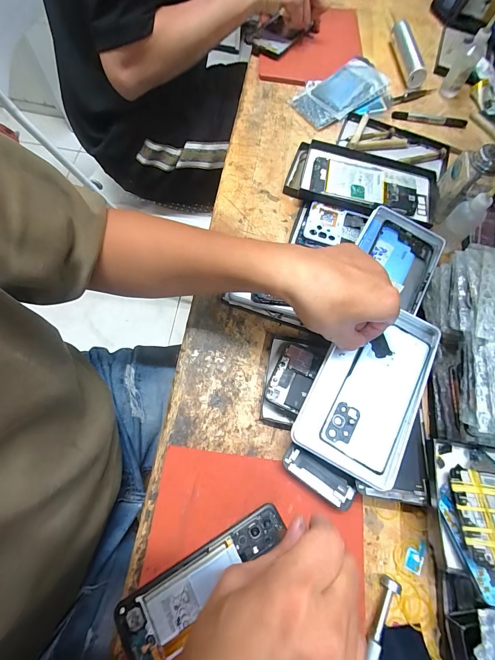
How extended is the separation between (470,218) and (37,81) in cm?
156.9

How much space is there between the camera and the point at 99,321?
1.075 m

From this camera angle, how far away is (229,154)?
0.459 m

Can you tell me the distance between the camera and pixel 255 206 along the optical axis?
433mm

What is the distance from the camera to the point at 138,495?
44.3 centimetres

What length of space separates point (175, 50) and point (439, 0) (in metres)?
0.521

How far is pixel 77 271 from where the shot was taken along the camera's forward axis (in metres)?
0.294

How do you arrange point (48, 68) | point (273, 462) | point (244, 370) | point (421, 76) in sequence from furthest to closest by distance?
1. point (48, 68)
2. point (421, 76)
3. point (244, 370)
4. point (273, 462)

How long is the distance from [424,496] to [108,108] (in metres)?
0.730

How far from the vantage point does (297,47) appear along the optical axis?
1.752ft

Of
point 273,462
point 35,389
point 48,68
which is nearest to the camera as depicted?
point 35,389

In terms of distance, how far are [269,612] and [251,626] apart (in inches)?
0.45

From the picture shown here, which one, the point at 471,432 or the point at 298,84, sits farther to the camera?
the point at 298,84

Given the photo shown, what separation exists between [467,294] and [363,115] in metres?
0.364

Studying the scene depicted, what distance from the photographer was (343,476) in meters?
0.294

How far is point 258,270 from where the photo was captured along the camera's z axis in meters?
0.246

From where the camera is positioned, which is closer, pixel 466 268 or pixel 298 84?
pixel 466 268

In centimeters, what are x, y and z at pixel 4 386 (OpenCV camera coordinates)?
(-19.0, 4.4, 23.8)

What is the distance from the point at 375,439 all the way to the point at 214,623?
20.2 centimetres

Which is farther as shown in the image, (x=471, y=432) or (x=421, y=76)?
(x=421, y=76)

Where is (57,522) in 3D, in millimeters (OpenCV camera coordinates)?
(-174, 177, 279)

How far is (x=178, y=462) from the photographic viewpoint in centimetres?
30.7

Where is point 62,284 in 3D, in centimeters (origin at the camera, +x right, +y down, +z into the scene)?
(-17.4, -4.3, 28.6)
